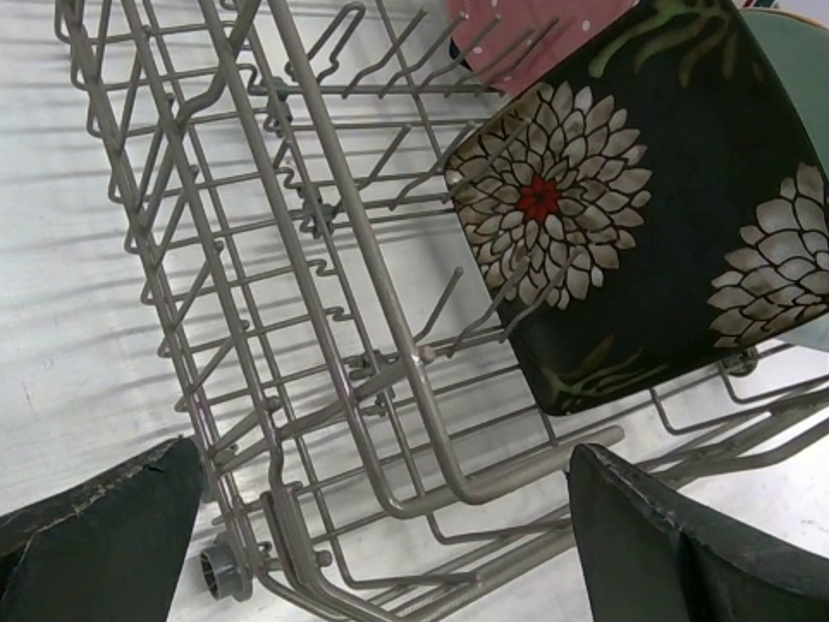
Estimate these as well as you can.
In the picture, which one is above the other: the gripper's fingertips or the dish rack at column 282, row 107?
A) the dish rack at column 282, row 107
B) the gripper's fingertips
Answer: A
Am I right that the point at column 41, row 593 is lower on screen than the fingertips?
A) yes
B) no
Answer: A
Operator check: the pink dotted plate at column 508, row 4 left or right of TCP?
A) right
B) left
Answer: A
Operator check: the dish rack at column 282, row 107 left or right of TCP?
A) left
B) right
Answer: A
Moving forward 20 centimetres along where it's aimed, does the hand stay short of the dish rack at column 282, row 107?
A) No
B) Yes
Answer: B
